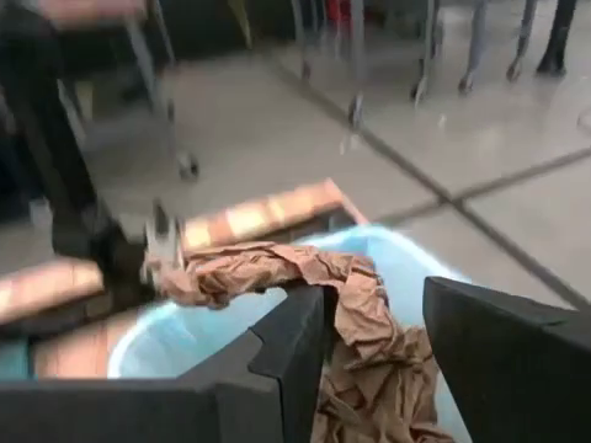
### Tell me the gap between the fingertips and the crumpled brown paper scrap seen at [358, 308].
0.6 centimetres

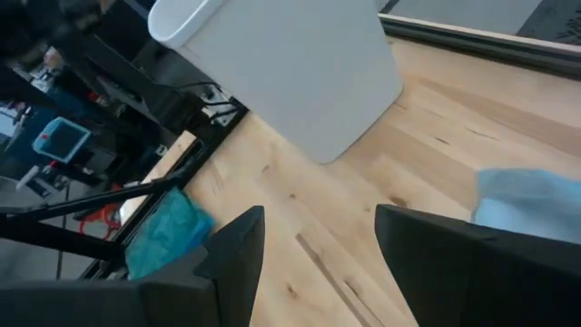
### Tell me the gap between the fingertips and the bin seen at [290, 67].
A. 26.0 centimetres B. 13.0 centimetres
A. 26.0 centimetres

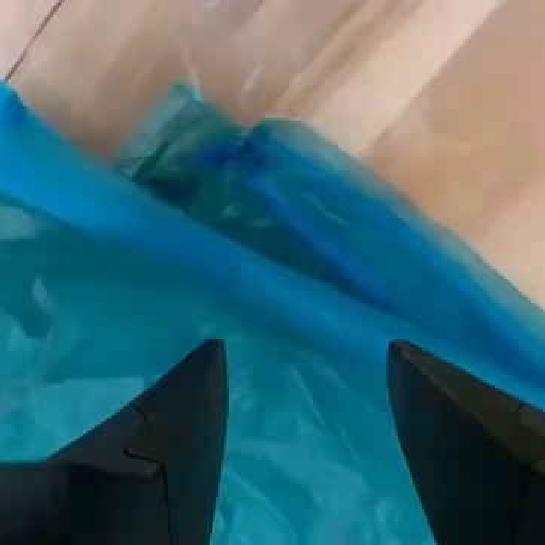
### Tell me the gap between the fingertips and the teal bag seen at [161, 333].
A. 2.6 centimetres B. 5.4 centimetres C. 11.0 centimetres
B. 5.4 centimetres

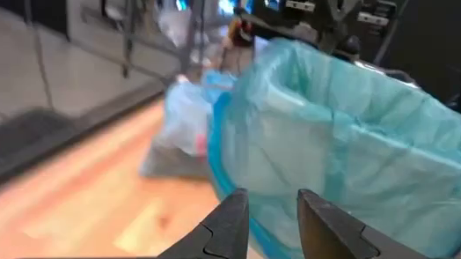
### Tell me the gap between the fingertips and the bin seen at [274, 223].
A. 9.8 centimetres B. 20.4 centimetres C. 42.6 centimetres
A. 9.8 centimetres

